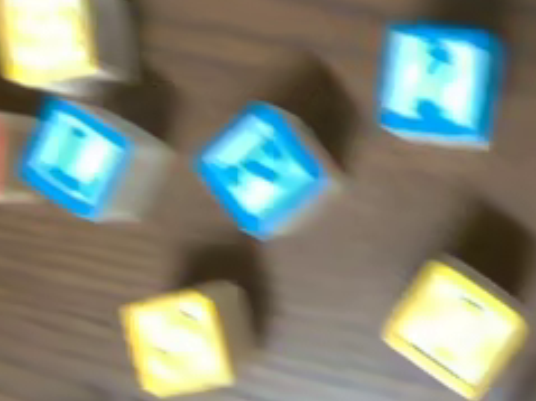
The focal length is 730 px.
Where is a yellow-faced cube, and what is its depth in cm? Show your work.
Pixel: (189, 330)
Edge pixels: (131, 352), (248, 329)
Apparent size = √((248 − 131)² + (352 − 329)²) = 119 px
Real size ≈ 3.9 cm
Distance from the camera = focal length × real size / apparent size = 730 × 3.9 / 119 = 23.9 cm
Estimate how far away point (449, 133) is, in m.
0.207
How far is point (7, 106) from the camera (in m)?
0.273
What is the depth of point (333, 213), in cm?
24.9
